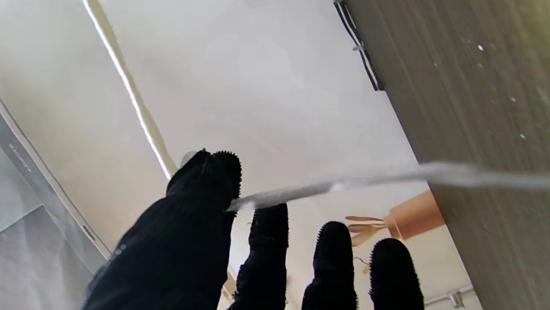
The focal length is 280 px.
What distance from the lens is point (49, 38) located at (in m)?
0.393

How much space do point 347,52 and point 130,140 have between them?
35.7cm

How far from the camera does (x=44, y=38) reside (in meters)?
0.393

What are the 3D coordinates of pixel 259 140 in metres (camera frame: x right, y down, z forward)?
(-0.024, -0.021, 0.420)

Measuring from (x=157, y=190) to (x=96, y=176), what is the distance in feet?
0.357

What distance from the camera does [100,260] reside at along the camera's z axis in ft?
1.502

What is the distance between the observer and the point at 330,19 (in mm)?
410

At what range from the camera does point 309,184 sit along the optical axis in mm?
437

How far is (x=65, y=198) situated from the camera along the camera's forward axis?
0.440 m

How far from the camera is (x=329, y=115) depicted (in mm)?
420

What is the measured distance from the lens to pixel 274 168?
1.408 ft

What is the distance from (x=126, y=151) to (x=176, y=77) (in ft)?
0.479

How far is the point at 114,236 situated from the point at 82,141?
0.567ft

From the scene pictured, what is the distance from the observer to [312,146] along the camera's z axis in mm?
425

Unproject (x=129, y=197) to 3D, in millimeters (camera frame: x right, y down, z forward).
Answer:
(-248, 72, 441)

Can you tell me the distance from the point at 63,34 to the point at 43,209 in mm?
298

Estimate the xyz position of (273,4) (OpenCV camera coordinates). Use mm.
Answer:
(-3, -211, 403)

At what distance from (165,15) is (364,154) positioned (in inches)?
14.04
